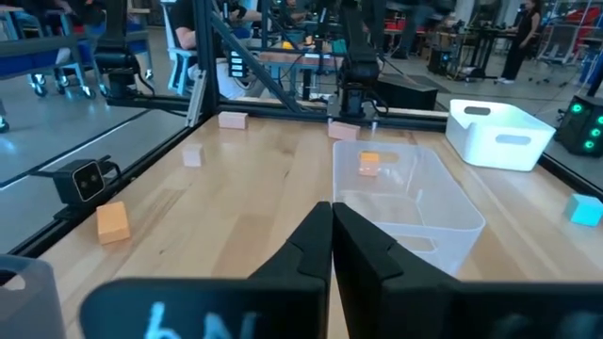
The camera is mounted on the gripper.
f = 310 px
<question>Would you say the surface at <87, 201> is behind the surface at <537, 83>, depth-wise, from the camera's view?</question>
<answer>No.</answer>
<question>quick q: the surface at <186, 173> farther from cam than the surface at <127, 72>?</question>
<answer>No.</answer>
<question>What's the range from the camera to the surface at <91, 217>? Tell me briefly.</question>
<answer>Around 38 cm.</answer>
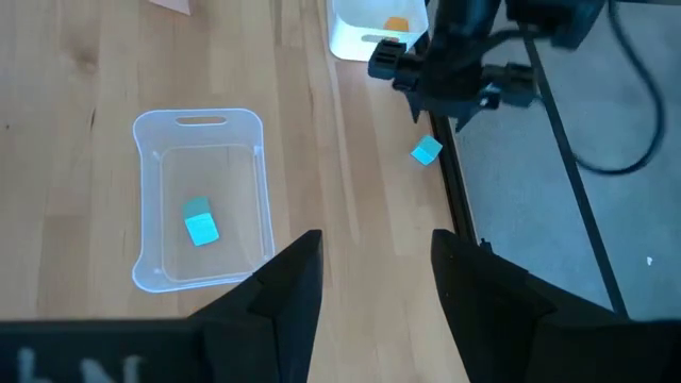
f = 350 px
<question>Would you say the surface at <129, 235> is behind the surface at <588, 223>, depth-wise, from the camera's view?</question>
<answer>No.</answer>
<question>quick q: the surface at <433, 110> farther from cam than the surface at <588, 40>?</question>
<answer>No.</answer>
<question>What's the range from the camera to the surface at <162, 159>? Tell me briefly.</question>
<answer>Around 44 cm.</answer>
